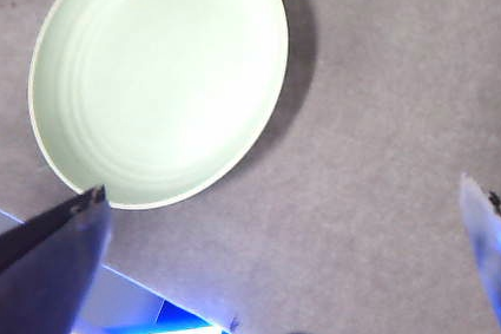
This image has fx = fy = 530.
1. How far ahead of your fingertips is the plate @ 157,65, counting only the way the gripper faces? In meters, please. Digits only.
0.242
2. how much to nudge the hand left or right for the plate @ 157,65
In meters, please.
0.093 to the left
